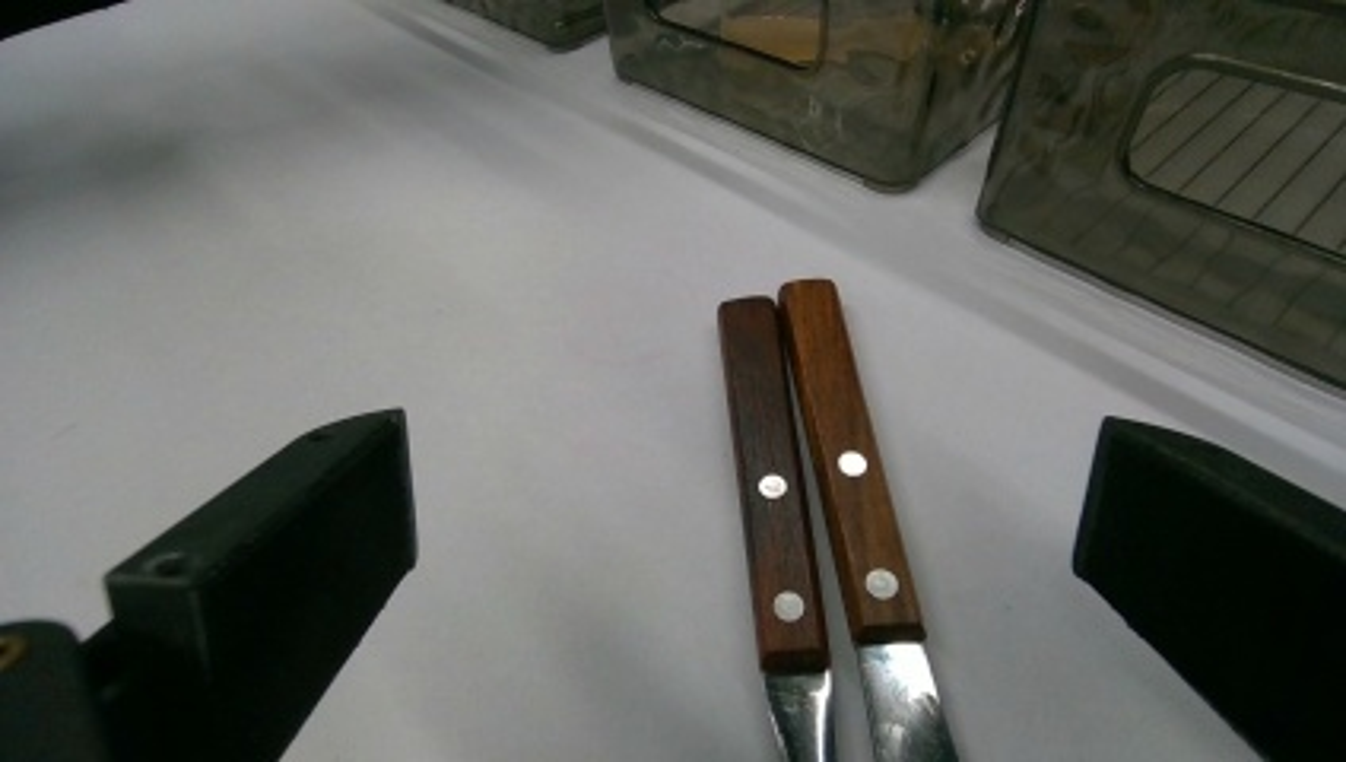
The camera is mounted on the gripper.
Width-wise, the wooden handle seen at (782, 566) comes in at 0.5 in.
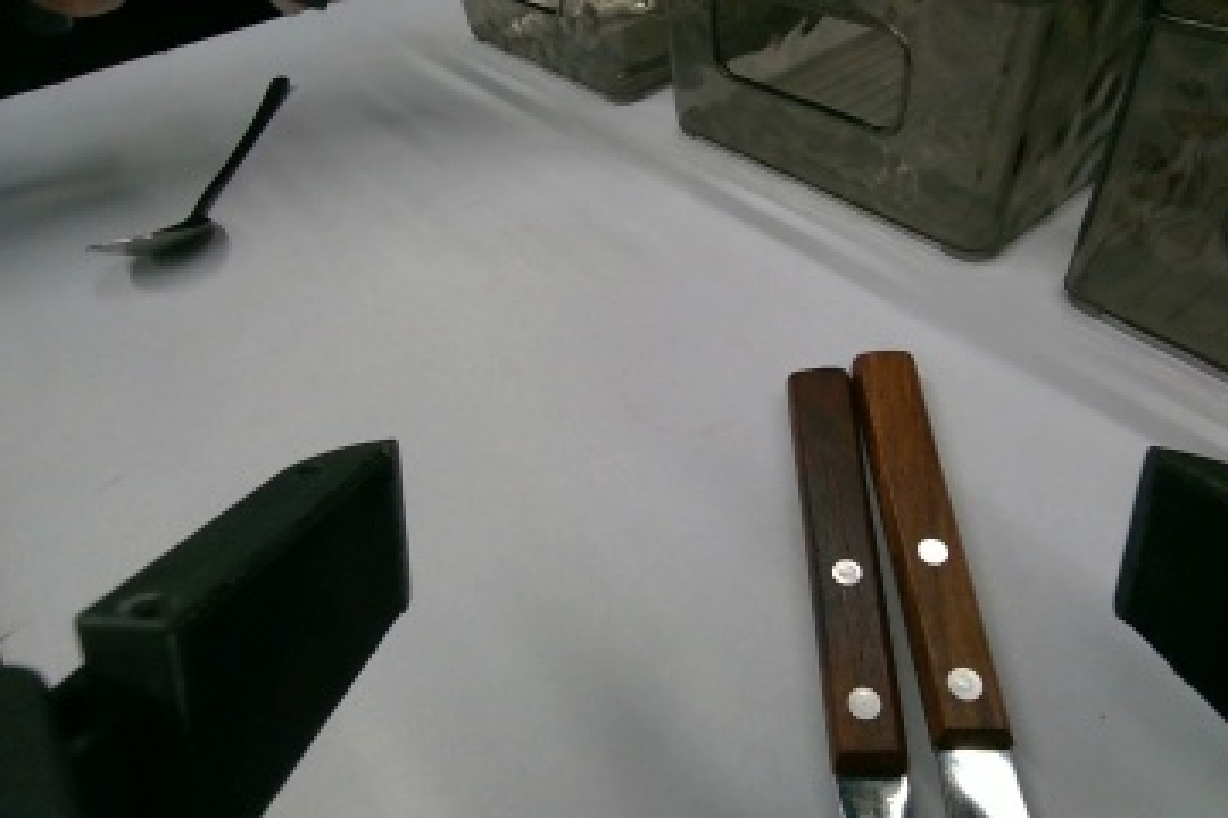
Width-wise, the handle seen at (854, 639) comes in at 0.5 in.
